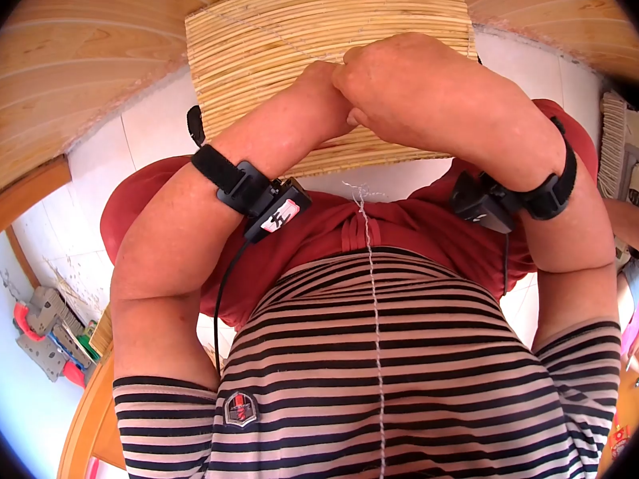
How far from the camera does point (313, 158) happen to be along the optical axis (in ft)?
1.14

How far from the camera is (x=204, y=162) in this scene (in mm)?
172

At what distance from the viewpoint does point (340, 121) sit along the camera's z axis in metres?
0.20

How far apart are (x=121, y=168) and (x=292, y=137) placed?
820mm

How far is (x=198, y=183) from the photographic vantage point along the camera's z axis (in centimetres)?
16.4

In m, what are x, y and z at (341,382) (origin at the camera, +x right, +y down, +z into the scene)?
(0.016, 0.105, 0.158)

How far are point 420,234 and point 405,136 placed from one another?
219mm

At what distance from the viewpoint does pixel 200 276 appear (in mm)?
211

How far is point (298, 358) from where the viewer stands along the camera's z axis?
0.17 meters

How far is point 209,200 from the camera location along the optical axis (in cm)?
17.1

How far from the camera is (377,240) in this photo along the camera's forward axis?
0.976 ft

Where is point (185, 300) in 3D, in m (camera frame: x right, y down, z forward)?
(-0.133, 0.062, 0.212)

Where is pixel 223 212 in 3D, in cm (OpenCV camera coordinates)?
(-7.5, -2.1, 18.0)

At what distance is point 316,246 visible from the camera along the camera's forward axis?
0.33m
